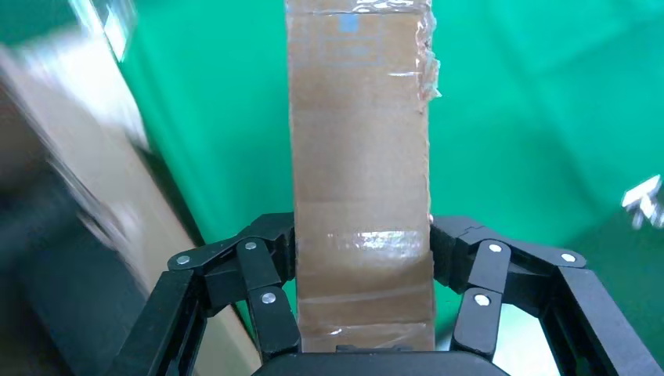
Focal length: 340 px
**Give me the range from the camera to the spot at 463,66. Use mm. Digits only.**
593

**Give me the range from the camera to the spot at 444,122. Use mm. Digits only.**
581

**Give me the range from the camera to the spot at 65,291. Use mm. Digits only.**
456

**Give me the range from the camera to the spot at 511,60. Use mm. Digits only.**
613

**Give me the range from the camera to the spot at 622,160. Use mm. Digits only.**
645

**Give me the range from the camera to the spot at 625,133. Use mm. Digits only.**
647

